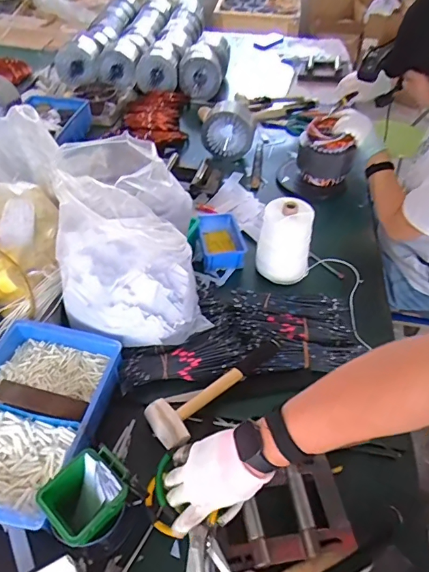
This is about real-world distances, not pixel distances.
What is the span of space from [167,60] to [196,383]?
134.8 cm

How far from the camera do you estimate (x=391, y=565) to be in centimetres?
55.3

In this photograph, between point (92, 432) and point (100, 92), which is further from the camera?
point (100, 92)

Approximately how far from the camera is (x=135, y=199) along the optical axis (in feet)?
2.384

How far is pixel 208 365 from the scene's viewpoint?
2.454 feet

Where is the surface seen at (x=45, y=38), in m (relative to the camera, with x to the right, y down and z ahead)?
(-0.883, -1.291, 2.205)

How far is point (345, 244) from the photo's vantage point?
121.0cm

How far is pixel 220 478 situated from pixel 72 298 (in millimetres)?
401

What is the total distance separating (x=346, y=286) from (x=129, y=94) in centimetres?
113.4

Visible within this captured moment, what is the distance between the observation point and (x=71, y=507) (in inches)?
21.32

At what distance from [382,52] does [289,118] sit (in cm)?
57.0

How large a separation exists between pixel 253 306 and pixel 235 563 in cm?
44.4

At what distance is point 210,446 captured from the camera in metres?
0.551

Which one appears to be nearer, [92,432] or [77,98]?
[92,432]

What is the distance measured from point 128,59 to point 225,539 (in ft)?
5.362

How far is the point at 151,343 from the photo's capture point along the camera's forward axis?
2.449 ft

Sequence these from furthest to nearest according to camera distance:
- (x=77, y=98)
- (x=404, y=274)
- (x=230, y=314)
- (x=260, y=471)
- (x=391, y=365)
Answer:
(x=77, y=98) > (x=404, y=274) > (x=230, y=314) > (x=260, y=471) > (x=391, y=365)

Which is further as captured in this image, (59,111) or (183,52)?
(183,52)

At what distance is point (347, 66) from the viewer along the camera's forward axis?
1.823 meters

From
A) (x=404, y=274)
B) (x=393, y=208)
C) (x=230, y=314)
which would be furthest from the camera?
(x=404, y=274)

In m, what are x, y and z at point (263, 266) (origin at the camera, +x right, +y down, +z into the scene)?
(0.107, -0.042, 0.933)

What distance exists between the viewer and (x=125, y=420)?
0.723 m

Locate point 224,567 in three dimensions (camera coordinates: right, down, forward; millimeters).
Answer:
(13, 359, 538)
